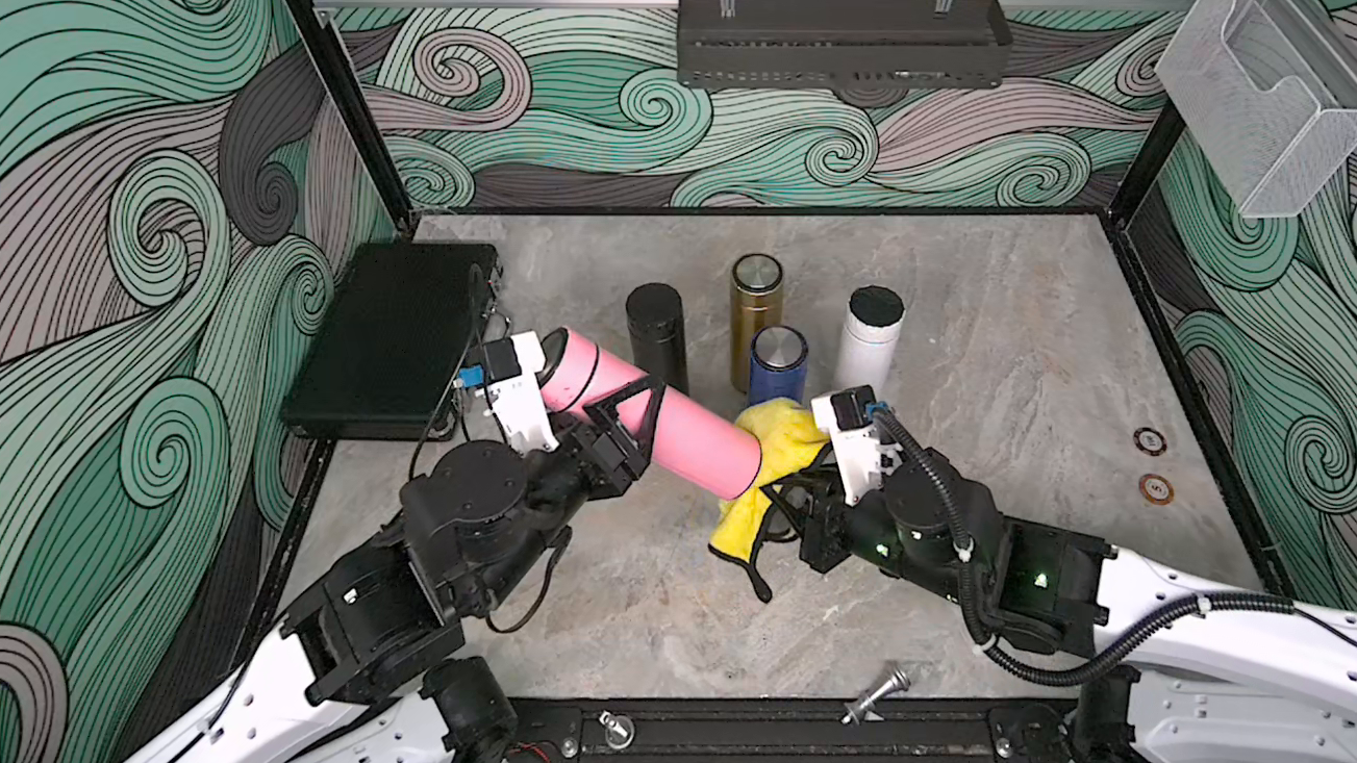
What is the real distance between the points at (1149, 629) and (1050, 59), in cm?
80.9
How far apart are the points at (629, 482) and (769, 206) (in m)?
0.785
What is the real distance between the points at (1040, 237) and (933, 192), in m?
0.183
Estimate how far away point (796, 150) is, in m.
1.198
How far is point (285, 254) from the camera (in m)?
0.967
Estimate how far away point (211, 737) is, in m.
0.434
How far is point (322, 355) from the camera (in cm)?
99.5
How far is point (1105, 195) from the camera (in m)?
1.263
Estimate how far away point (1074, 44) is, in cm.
105.4
